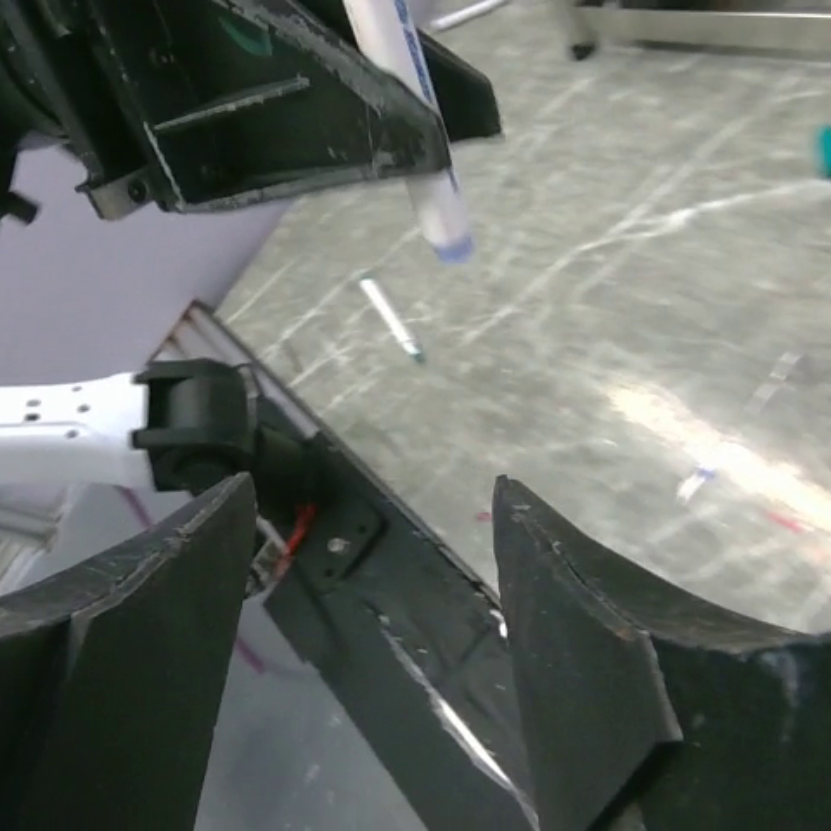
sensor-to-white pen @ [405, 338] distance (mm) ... 537
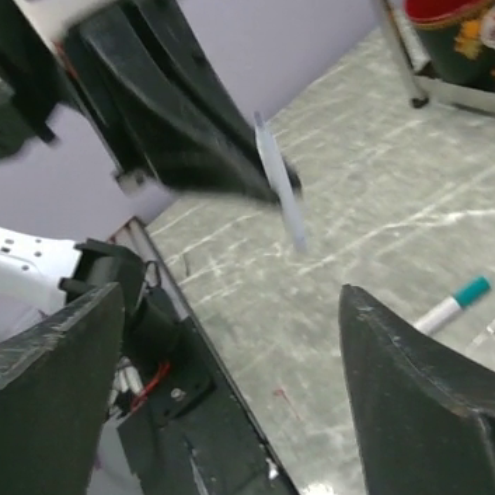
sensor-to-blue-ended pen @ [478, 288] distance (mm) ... 450
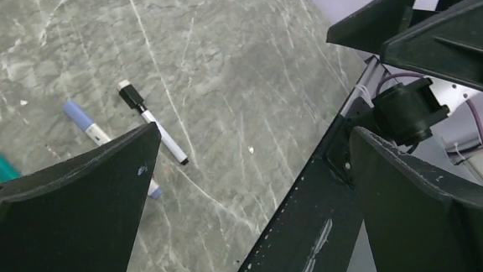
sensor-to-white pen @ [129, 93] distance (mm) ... 344
